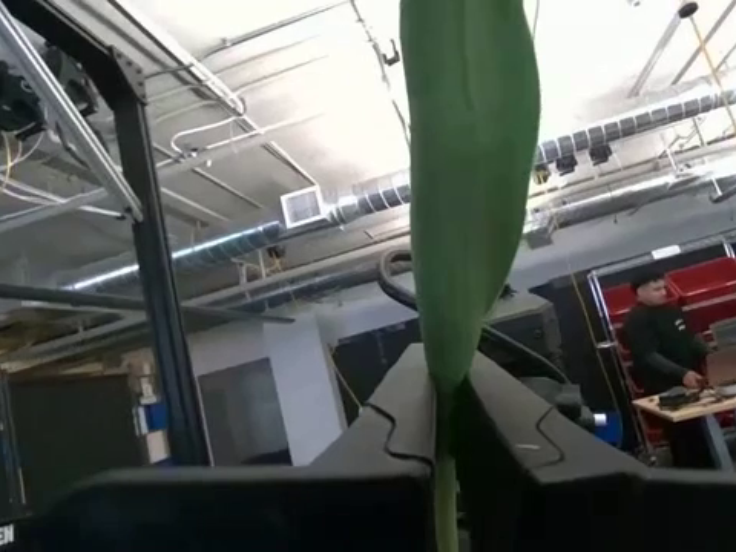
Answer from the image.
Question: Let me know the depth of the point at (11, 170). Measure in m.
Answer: The point at (11, 170) sits about 3.078m away.

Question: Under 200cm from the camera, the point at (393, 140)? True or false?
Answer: False

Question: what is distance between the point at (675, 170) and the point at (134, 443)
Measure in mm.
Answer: I get 4630mm.

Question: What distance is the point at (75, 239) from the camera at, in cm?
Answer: Its depth is about 391.2cm.

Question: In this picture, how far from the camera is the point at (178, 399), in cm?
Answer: The camera is 65.0cm from the point at (178, 399).

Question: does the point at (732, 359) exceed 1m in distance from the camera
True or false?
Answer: True

